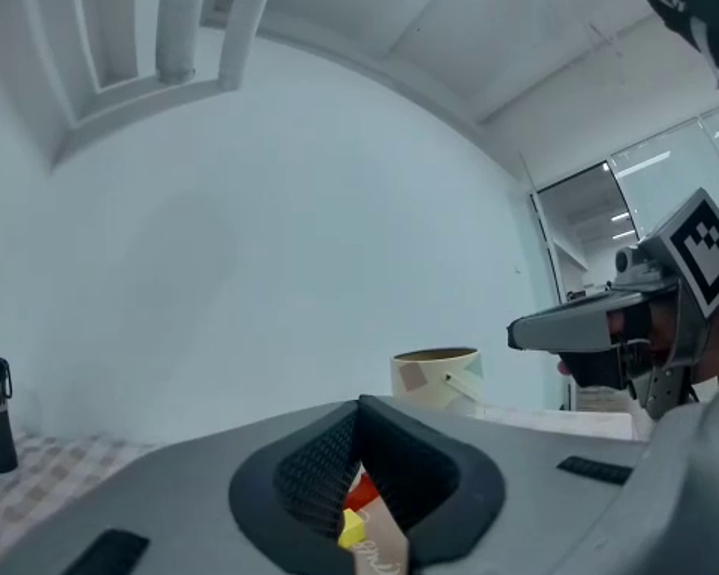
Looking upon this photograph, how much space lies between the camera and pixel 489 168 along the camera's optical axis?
162.2cm

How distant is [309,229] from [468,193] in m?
1.107

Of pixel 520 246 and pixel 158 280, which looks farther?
pixel 520 246

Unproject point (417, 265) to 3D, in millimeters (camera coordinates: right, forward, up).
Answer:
(227, 869, 86)

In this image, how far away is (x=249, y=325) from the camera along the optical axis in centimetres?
51.9

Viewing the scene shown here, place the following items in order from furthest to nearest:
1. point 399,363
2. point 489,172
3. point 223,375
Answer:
point 489,172 → point 223,375 → point 399,363

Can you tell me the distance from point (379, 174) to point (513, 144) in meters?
2.234

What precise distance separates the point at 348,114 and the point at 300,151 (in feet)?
1.274

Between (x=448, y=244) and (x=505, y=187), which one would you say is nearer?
(x=448, y=244)

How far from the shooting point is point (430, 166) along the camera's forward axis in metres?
1.105

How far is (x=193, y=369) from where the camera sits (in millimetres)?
432

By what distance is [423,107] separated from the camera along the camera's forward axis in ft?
4.810

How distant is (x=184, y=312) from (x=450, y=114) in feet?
8.244

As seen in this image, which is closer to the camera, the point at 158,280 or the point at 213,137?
the point at 158,280

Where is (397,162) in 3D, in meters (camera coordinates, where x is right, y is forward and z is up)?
(0.177, 0.961, 0.584)

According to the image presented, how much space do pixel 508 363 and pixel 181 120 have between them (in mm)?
1807

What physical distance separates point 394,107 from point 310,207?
37.85 inches

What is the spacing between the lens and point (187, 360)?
42.9cm

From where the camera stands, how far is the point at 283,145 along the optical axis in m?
0.668

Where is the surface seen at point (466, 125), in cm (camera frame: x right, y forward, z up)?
(111.2, 190.4, 169.5)

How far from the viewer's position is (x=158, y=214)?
44.3cm

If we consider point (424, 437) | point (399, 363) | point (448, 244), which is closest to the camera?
point (424, 437)

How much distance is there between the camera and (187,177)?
0.494 m
